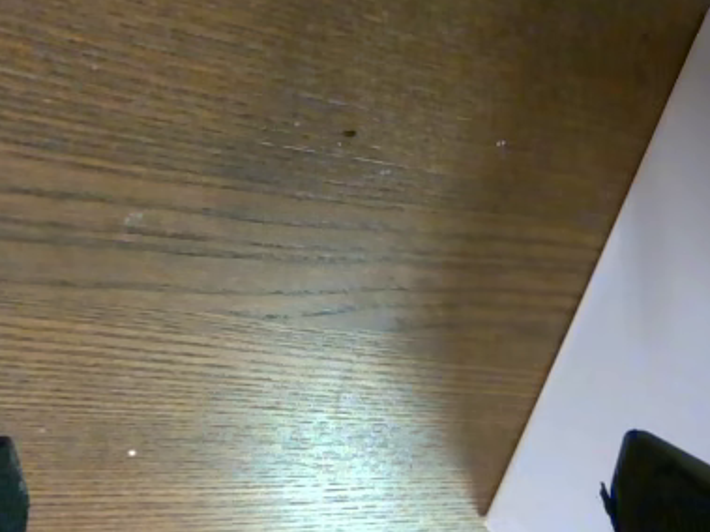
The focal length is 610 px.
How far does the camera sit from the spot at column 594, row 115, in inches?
Close to 7.1 inches.
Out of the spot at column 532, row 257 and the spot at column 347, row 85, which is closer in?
The spot at column 347, row 85 is closest.
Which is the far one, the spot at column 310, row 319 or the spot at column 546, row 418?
Probably the spot at column 546, row 418.
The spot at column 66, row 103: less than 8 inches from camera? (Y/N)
Y
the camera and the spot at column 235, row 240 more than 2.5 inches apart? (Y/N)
Y
